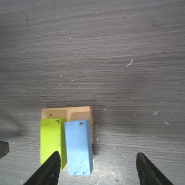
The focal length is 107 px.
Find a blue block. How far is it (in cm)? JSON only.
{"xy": [78, 145], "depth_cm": 13.3}
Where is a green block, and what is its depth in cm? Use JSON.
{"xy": [50, 137], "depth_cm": 14.1}
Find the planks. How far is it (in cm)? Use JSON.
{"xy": [67, 111], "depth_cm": 15.1}
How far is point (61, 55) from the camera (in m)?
0.172
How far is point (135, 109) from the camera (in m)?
0.147
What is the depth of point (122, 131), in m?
0.149
